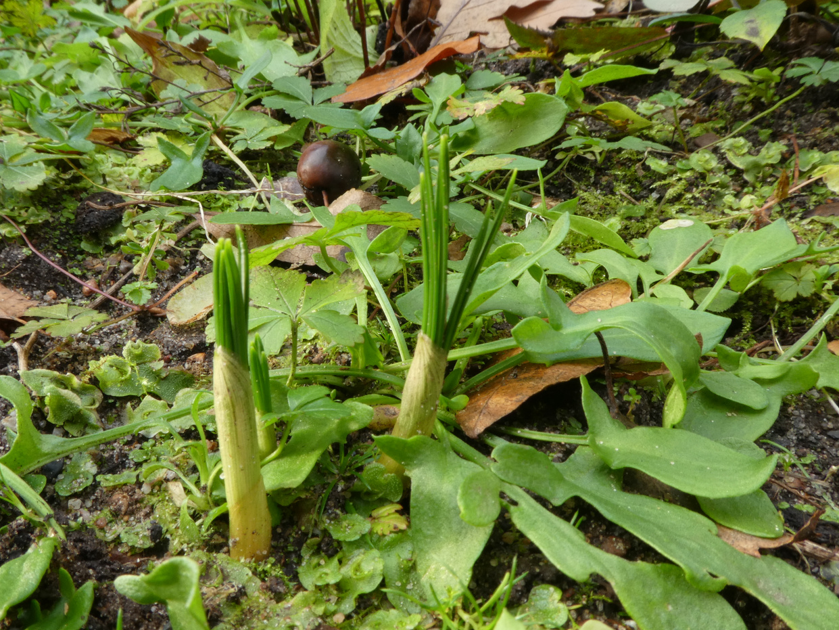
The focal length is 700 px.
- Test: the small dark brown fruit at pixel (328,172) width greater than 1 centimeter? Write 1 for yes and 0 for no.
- 1
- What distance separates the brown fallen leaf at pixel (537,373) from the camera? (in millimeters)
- 195 millimeters
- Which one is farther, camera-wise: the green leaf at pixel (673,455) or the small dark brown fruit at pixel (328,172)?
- the small dark brown fruit
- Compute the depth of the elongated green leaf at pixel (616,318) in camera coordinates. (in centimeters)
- 16.6 centimeters
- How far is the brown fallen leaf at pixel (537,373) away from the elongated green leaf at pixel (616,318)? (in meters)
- 0.035 meters
